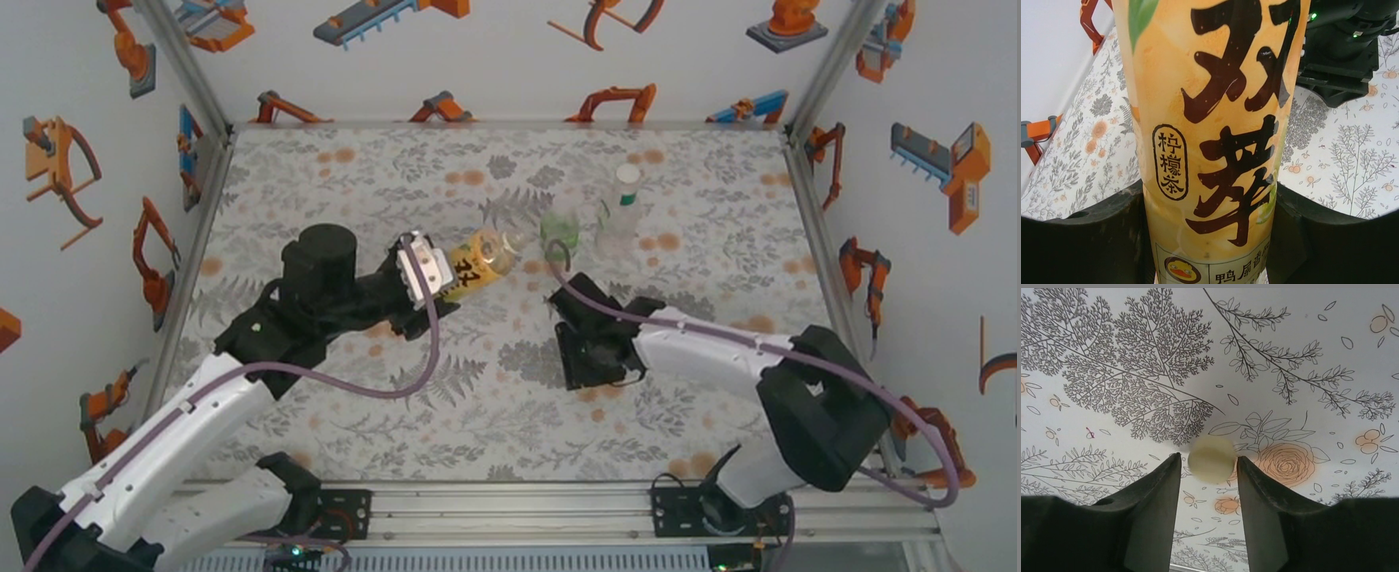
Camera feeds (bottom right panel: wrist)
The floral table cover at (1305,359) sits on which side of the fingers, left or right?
right

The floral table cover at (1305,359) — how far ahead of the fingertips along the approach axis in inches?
0.9

